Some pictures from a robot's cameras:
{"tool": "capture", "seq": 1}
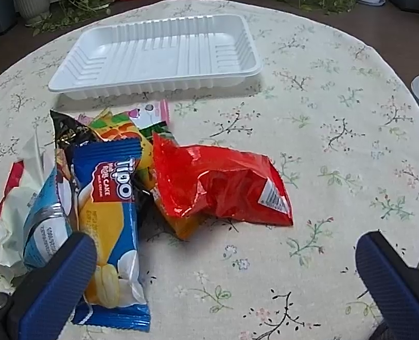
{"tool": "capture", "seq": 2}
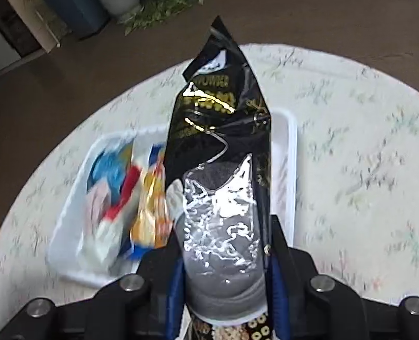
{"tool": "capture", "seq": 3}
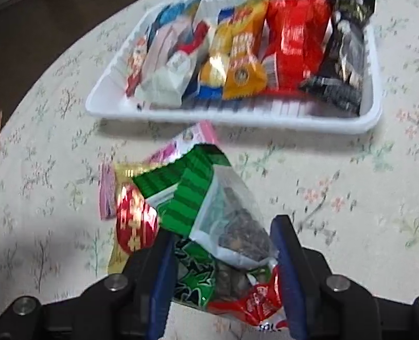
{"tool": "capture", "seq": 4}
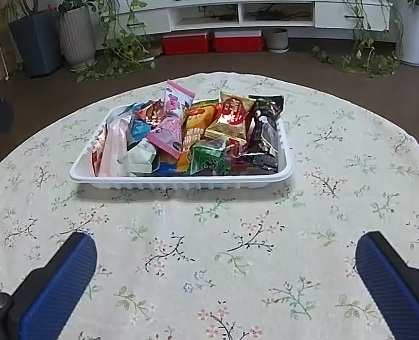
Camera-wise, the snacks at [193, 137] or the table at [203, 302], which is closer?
The table.
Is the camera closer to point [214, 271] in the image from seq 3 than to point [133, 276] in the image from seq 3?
Nope.
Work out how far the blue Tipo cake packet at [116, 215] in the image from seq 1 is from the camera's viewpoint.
20.0 cm.
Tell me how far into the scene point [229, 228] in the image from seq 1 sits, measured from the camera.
24.4 cm.
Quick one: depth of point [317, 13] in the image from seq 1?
176.9 cm.
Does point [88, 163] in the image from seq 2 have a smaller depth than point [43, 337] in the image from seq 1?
Nope.
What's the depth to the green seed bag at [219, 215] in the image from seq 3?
11.4 cm.
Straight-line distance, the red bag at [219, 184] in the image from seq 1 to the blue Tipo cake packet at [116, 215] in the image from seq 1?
7.4 cm.
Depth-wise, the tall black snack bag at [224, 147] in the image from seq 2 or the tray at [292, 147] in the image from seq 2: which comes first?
The tall black snack bag.
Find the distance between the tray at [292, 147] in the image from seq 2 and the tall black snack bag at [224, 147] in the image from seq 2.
16.1 cm.
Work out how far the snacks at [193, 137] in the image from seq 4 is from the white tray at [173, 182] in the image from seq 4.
6.8 cm.
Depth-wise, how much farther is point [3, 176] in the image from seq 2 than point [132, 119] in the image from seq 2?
123.6 cm.
